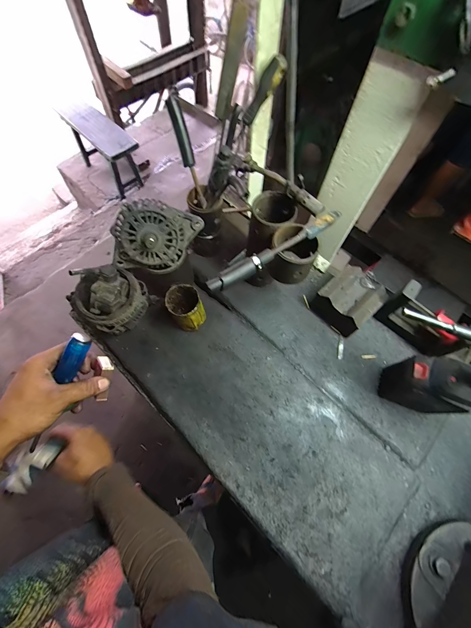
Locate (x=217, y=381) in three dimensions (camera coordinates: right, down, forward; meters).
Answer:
(-0.041, 0.156, 0.631)

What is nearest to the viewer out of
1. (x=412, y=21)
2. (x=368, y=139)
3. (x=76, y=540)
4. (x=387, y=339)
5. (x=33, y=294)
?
(x=76, y=540)

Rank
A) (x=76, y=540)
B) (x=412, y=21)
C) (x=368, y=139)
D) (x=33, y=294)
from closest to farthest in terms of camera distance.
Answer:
(x=76, y=540)
(x=412, y=21)
(x=368, y=139)
(x=33, y=294)

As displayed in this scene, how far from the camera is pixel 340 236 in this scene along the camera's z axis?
840mm

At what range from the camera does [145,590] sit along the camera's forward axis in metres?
0.317

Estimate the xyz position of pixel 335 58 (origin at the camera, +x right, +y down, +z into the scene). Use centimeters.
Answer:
(65.5, -166.6, 177.9)

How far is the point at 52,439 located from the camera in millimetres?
501

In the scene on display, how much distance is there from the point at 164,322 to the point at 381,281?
71.5cm

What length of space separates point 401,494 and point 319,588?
0.228m

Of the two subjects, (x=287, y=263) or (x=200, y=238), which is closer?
(x=287, y=263)

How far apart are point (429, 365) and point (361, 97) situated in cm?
54.6

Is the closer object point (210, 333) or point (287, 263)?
point (287, 263)

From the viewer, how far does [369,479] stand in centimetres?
54.6

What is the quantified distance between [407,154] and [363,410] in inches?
30.14

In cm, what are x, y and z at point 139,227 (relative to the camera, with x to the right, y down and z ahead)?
(-18.7, -16.7, 52.7)

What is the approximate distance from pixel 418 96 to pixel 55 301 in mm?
2015

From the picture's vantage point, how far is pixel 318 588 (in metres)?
0.472

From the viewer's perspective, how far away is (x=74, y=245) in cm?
224.7

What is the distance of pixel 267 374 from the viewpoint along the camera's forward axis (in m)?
0.633

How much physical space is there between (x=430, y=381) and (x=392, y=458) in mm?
203

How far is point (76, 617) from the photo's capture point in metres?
0.230

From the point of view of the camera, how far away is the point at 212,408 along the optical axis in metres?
0.605

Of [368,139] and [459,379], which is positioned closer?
[459,379]
